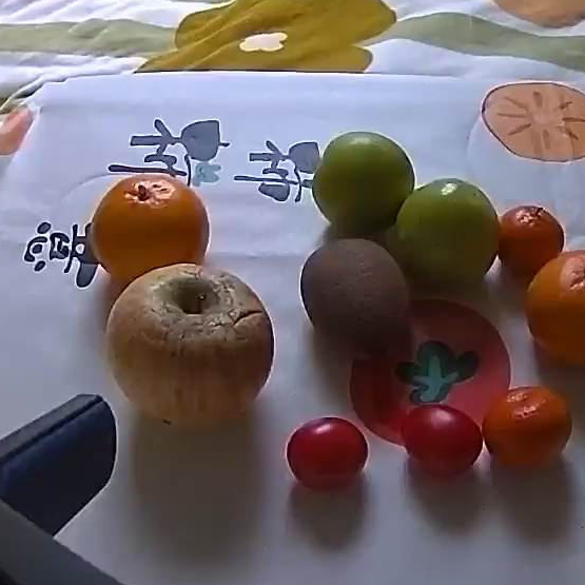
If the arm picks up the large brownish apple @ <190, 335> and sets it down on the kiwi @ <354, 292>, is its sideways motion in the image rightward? yes
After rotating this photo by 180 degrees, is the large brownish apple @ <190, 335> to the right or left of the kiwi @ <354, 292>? right
